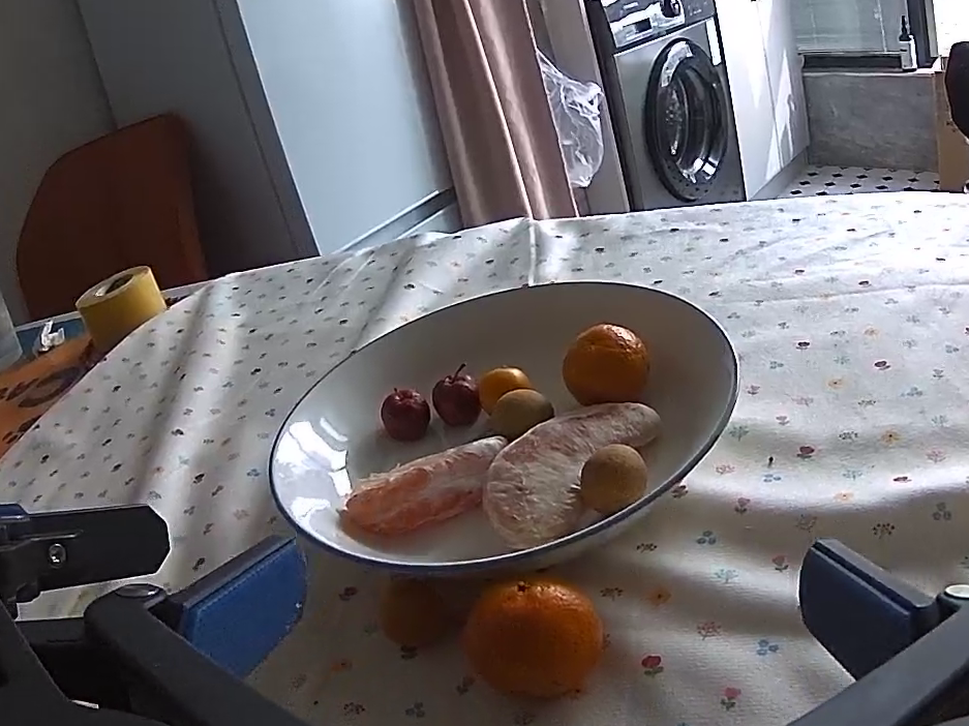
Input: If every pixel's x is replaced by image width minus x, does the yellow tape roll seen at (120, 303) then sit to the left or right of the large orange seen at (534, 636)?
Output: right
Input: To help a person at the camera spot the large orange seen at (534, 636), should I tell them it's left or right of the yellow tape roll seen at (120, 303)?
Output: right
